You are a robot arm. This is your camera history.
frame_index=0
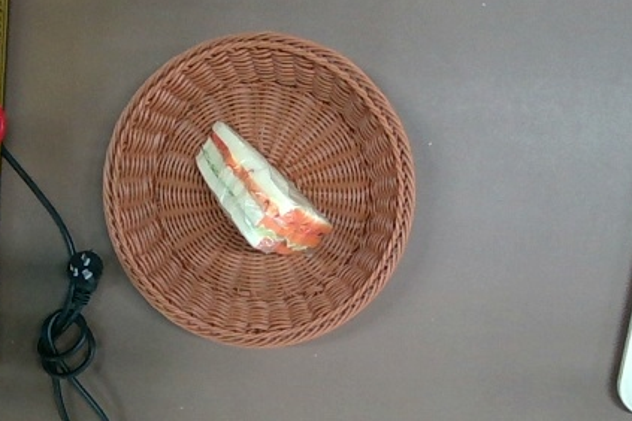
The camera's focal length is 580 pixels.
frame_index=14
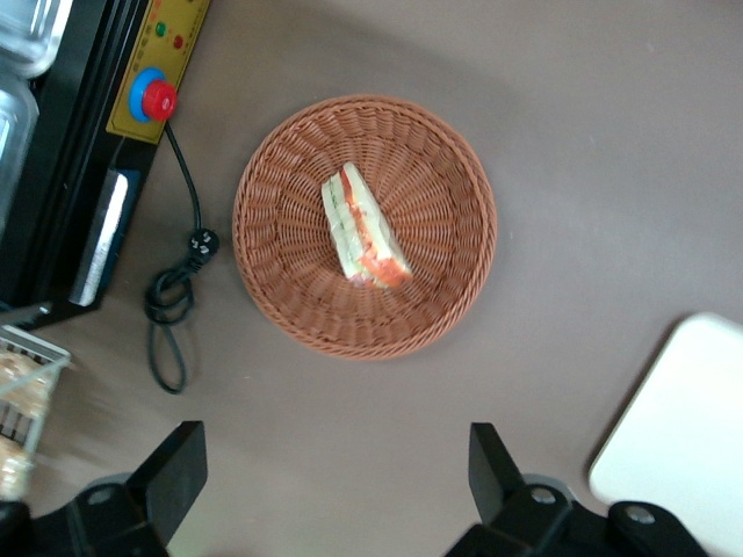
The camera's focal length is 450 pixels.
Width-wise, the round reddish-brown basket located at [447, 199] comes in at 29.2 centimeters.
